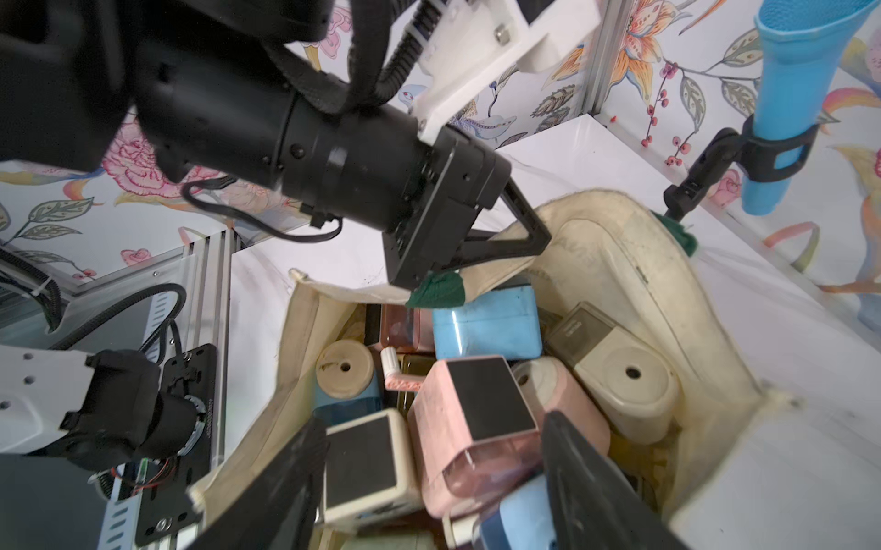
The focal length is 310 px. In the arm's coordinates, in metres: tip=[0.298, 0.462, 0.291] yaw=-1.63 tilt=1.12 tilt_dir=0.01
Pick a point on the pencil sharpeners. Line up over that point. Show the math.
Pencil sharpeners: at (486, 328)
Spot straight below the gripper: (452, 468)
Gap right in the image ≈ 0.024 m
Gap up in the image ≈ 0.078 m
Image right, in the arm's axes = (cos(yaw), sin(yaw)) = (cos(-1.63), sin(-1.63)) = (-0.059, -0.998)
Image up, in the arm's axes = (-sin(yaw), cos(yaw)) = (0.998, -0.059)
Move = gap right × image right + gap up × image up = 0.024 × (-0.059, -0.998) + 0.078 × (0.998, -0.059) = (0.076, -0.029) m
Target = tip + move = (0.298, 0.462) + (0.076, -0.029) = (0.374, 0.433) m
Distance to move = √(0.076² + (-0.029)²) = 0.081 m
Already lined up (within 0.02 m)? 0.081 ≥ 0.02, so no
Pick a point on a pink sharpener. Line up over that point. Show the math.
Pink sharpener: at (491, 399)
Spot straight below the gripper: (452, 468)
Gap right in the image ≈ 0.022 m
Gap up in the image ≈ 0.030 m
Image right, in the arm's axes = (cos(yaw), sin(yaw)) = (cos(-1.63), sin(-1.63)) = (-0.059, -0.998)
Image up, in the arm's axes = (-sin(yaw), cos(yaw)) = (0.998, -0.059)
Move = gap right × image right + gap up × image up = 0.022 × (-0.059, -0.998) + 0.030 × (0.998, -0.059) = (0.029, -0.024) m
Target = tip + move = (0.298, 0.462) + (0.029, -0.024) = (0.327, 0.438) m
Distance to move = √(0.029² + (-0.024)²) = 0.038 m
Already lined up (within 0.02 m)? 0.038 ≥ 0.02, so no
